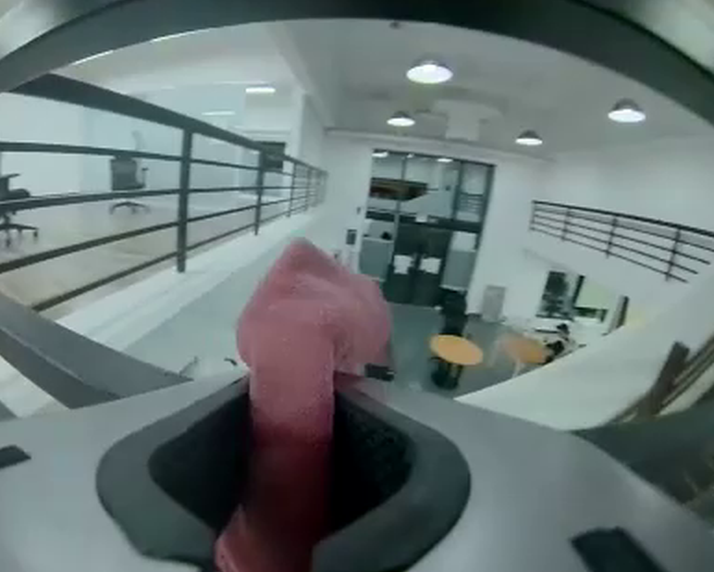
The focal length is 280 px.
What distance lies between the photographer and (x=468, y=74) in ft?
15.866

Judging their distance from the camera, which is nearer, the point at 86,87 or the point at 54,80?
the point at 54,80

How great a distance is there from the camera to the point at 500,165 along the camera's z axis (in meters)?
7.640

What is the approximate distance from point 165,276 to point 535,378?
100.92 inches

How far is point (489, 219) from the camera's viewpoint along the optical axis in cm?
819.8

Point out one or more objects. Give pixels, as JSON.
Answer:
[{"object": "cloth", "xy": [306, 308]}]

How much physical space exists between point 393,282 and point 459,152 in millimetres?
4349

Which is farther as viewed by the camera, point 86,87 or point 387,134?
point 387,134

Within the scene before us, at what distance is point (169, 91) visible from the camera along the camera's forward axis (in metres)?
3.947

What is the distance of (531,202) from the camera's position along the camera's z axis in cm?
793.1

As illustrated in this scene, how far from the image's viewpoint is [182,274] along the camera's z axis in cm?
142.1

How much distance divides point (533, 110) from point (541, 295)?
5640 millimetres

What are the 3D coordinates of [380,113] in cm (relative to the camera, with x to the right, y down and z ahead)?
(82.0, -470.8, 696.3)

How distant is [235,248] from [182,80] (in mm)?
4819

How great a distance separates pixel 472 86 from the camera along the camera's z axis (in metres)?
5.339

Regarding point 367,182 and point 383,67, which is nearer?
point 383,67

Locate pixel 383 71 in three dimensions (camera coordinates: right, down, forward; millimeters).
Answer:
(806, -4630, 5146)

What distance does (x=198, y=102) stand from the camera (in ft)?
13.260
